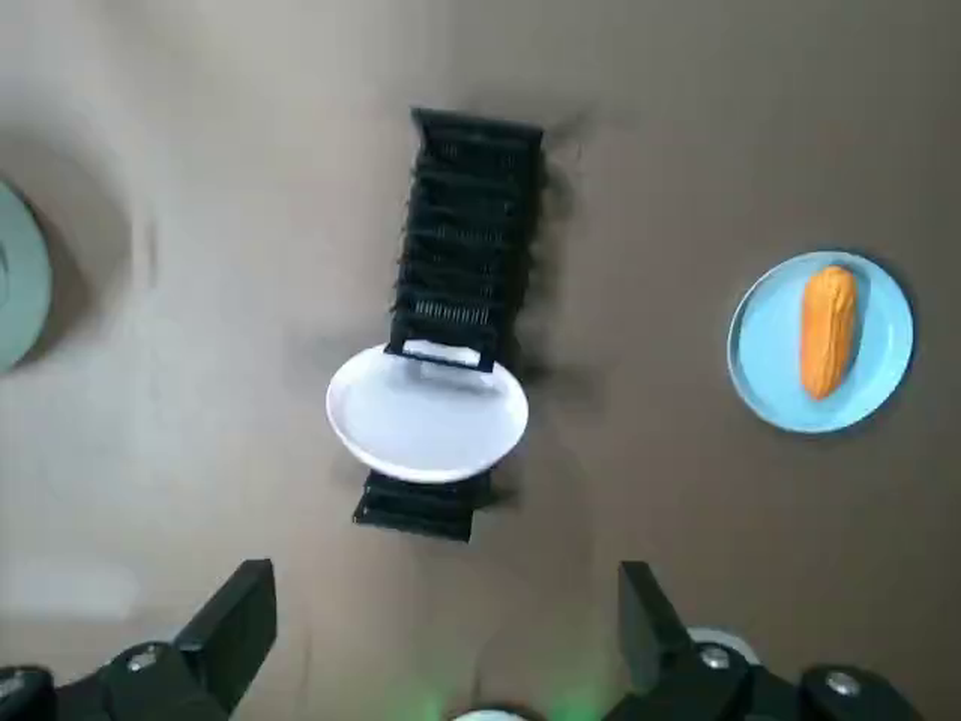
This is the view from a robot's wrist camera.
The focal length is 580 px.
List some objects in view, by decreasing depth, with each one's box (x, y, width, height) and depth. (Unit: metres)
light blue plate: [728, 251, 185, 182]; 0.599 m
black dish rack: [354, 108, 190, 433]; 0.565 m
pale green plate: [0, 182, 53, 189]; 0.559 m
white plate: [326, 345, 203, 139]; 0.543 m

